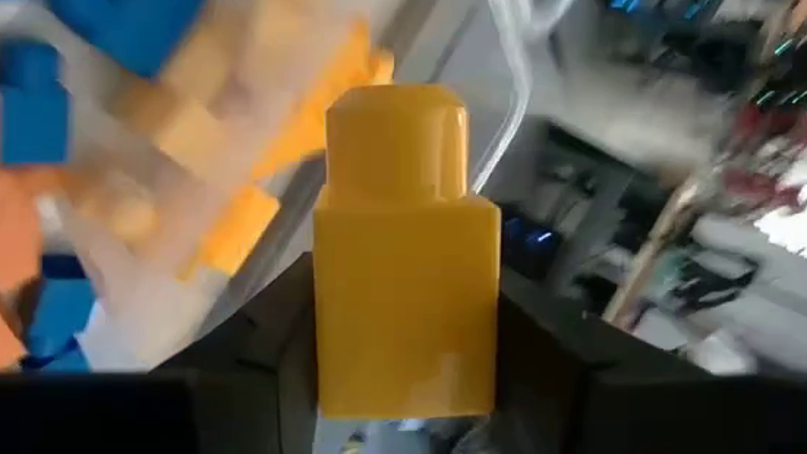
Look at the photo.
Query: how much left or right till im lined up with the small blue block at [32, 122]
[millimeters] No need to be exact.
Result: 161 mm to the left
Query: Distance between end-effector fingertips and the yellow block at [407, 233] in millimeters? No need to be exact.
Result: 32 mm
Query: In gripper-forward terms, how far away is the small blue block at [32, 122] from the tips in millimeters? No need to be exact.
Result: 128 mm
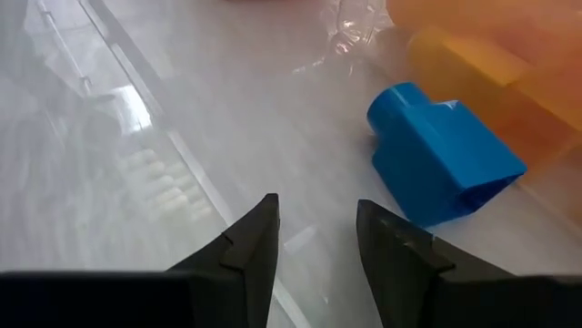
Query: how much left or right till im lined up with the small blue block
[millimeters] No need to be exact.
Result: 44 mm to the right
